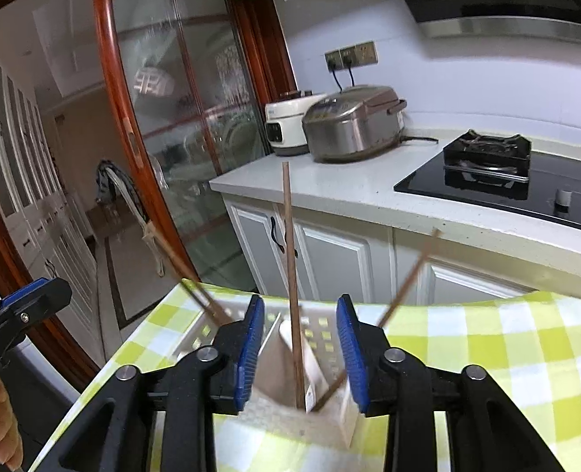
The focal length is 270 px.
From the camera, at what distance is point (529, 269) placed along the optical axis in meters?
0.300

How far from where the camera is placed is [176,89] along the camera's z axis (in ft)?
3.279

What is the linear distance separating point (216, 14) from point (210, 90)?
1.420ft

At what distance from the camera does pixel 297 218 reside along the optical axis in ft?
2.457

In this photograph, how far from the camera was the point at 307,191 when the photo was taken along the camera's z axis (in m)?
0.635

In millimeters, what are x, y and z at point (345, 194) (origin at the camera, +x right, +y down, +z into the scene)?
(115, -87, 563)

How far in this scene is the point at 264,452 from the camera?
0.757 feet

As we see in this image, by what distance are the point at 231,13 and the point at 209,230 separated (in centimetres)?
113.7

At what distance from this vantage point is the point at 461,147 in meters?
0.501

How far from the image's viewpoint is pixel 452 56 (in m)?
0.634

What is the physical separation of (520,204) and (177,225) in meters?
1.211

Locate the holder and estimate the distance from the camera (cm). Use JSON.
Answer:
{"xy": [282, 417], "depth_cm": 19.6}

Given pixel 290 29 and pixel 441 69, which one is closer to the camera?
pixel 441 69

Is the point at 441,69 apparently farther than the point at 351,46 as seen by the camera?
No

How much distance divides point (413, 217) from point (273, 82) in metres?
1.148

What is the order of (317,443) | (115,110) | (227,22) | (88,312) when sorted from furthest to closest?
(88,312)
(227,22)
(115,110)
(317,443)

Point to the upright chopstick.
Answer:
(291, 254)

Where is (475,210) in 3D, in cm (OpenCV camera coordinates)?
(30.3, -4.3, 37.3)

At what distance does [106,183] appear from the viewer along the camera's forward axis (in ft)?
5.903
